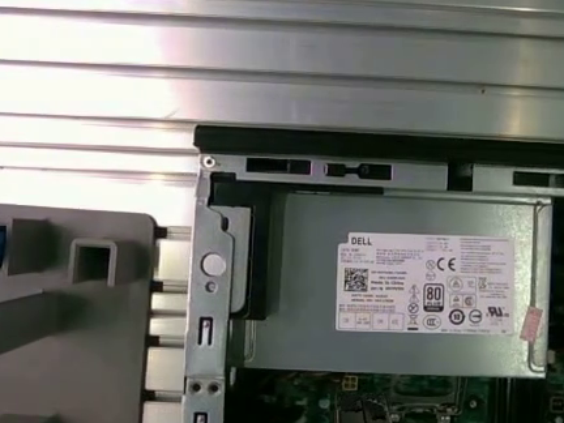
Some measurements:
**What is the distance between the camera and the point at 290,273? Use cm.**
22.0

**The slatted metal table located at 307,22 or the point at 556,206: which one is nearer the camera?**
point at 556,206

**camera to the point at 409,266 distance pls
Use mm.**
217

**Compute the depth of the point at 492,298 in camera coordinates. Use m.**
0.214

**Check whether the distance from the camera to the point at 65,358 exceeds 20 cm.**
yes

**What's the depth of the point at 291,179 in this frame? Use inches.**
8.3

